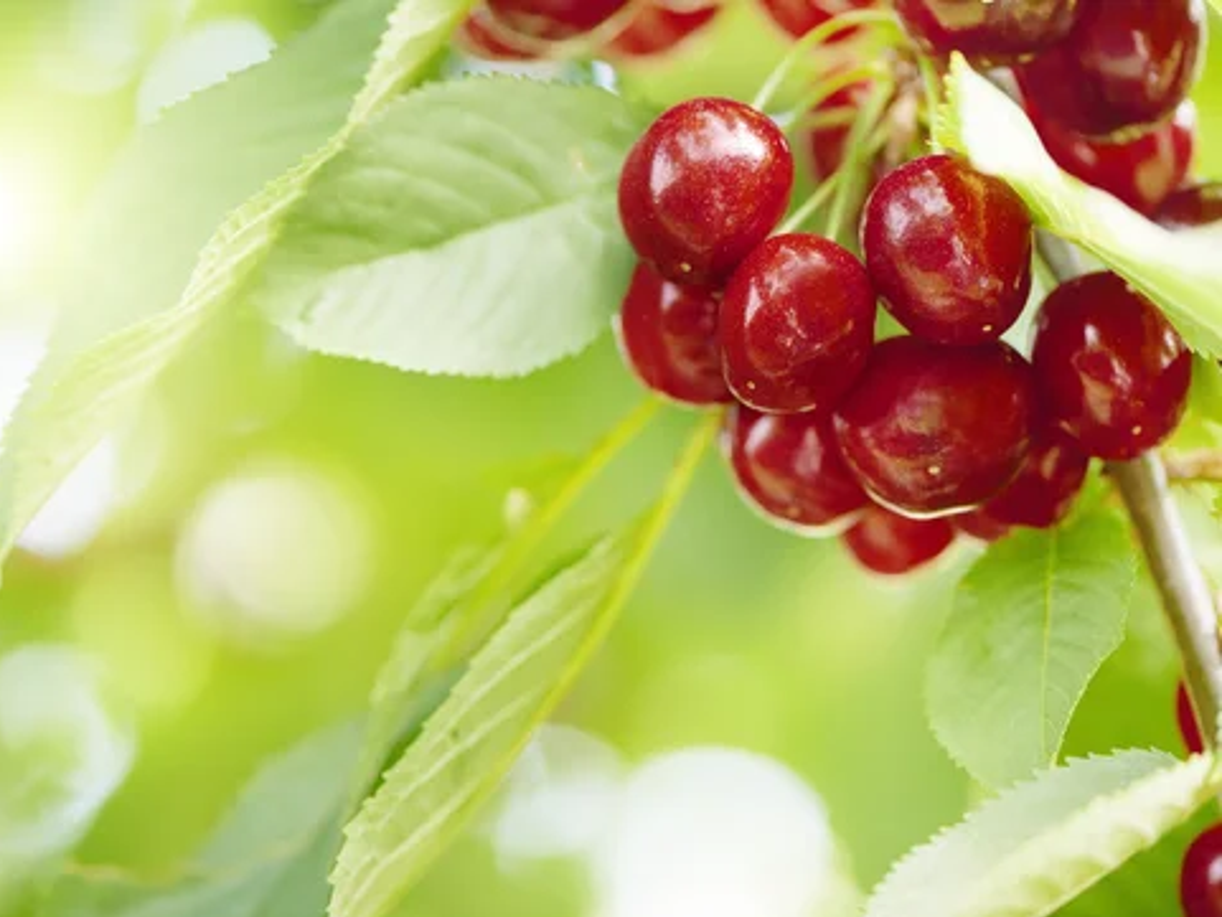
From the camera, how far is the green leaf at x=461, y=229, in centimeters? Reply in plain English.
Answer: From the lens, the green leaf at x=461, y=229 is about 31.9 centimeters away.
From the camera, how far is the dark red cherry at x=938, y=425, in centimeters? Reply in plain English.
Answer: From the lens, the dark red cherry at x=938, y=425 is about 28.9 centimeters away.
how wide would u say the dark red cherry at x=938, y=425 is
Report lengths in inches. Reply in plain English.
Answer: In reality, the dark red cherry at x=938, y=425 is 0.9 inches wide.
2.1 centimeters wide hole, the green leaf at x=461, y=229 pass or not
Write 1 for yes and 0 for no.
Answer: 0
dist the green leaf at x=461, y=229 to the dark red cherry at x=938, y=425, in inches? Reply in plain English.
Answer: A straight line from the green leaf at x=461, y=229 to the dark red cherry at x=938, y=425 would be 2.6 inches long.
